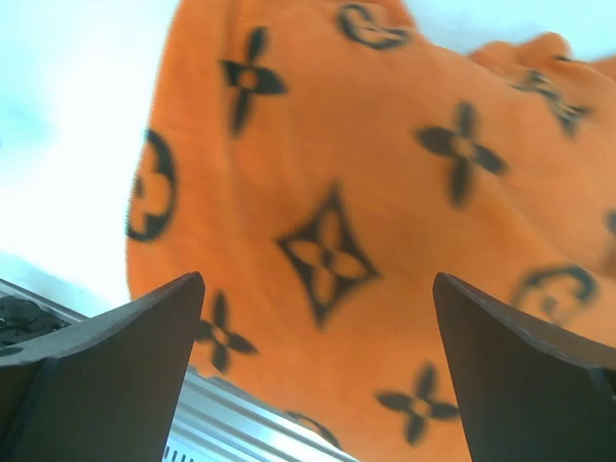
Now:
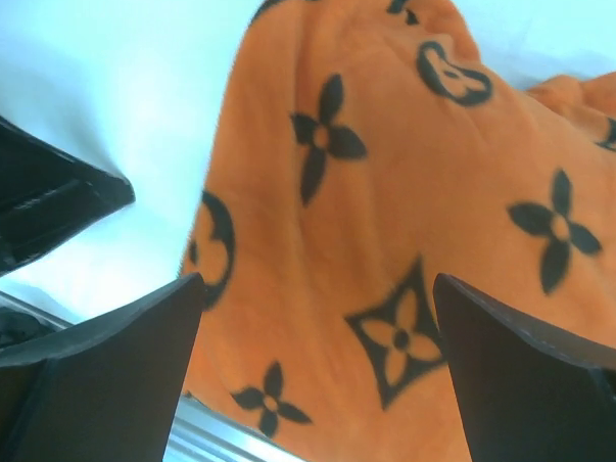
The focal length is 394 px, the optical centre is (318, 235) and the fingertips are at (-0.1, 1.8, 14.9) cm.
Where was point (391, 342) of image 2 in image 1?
[319, 262]
